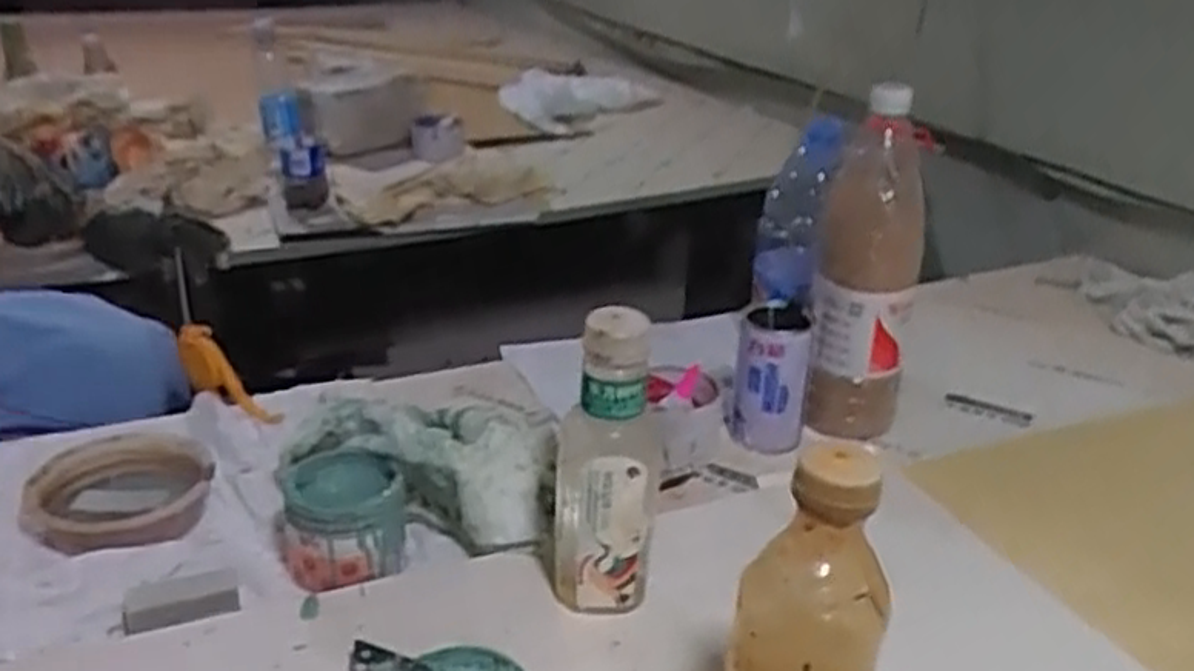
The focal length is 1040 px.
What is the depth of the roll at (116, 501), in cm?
78.0
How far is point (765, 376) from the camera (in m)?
0.887
